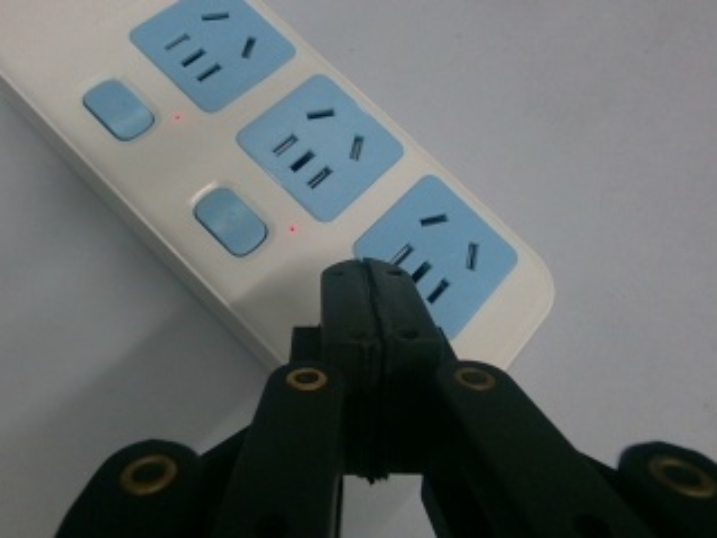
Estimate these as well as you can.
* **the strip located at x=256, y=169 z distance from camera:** 0.12 meters.
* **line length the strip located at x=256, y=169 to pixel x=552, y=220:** 0.11 meters.
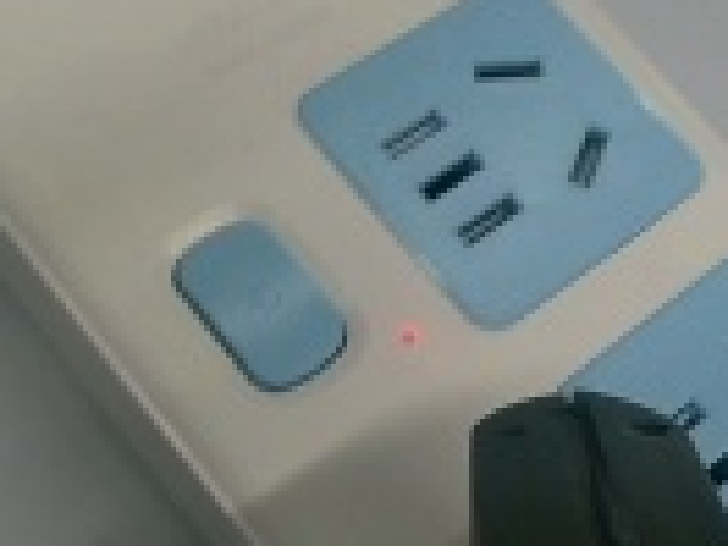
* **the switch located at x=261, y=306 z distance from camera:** 0.12 meters.
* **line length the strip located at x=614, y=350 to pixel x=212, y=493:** 0.04 meters.
